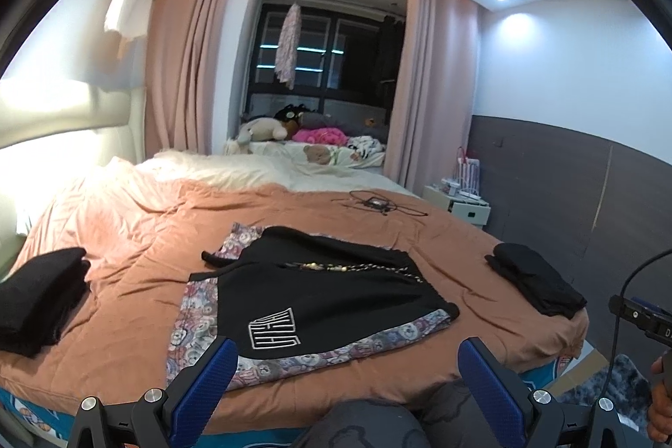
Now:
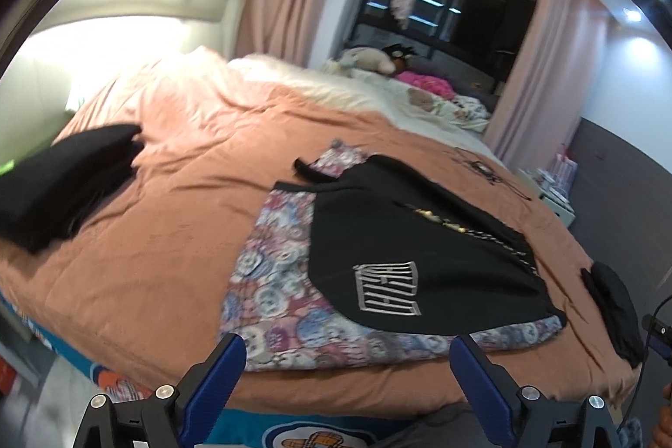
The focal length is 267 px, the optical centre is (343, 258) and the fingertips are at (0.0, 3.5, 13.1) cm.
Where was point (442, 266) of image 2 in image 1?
[323, 302]
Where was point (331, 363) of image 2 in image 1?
[235, 385]
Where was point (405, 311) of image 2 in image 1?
[288, 343]
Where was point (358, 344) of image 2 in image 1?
[251, 370]
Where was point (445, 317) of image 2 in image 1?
[324, 339]
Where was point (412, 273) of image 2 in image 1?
[290, 315]
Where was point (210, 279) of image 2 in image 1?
[156, 351]
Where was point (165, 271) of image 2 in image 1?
[128, 352]
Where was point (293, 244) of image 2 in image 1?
[206, 318]
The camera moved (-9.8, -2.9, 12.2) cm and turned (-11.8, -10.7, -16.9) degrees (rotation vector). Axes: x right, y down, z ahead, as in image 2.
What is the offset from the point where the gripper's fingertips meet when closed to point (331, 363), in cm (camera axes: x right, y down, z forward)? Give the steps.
Match in image 1: (235, 385)
Lens distortion: too large to triangulate
Estimated depth ~ 20.5 cm
Right of the camera ~ -1.0 cm
Down from the camera ~ 8.5 cm
From the fingertips = (right, down, depth) - fingertips = (-1.0, 8.5, 20.5) - (0.0, 3.5, 13.1) = (-1.0, 5.0, 7.4) cm
Between the fingers? no
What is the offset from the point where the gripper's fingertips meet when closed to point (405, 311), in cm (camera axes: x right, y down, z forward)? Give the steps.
Match in image 1: (288, 343)
Lens distortion: too large to triangulate
Estimated depth ~ 27.1 cm
Right of the camera ~ 6.5 cm
Down from the camera ~ 5.6 cm
From the fingertips = (right, down, depth) - fingertips = (6.5, 5.6, 27.1) - (0.0, 3.5, 13.1) = (6.5, 2.1, 14.0) cm
Between the fingers? no
